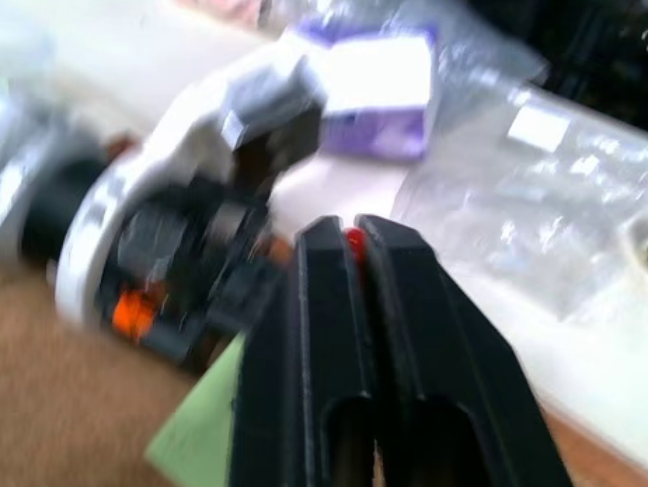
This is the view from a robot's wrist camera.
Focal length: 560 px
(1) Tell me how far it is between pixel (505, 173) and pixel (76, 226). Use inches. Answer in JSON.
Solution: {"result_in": 13.6}
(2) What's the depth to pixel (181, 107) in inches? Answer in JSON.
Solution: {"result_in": 7.3}
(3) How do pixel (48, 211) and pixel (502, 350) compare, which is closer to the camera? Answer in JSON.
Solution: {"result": "pixel (502, 350)"}
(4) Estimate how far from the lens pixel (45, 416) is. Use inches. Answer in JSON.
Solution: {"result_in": 8.2}
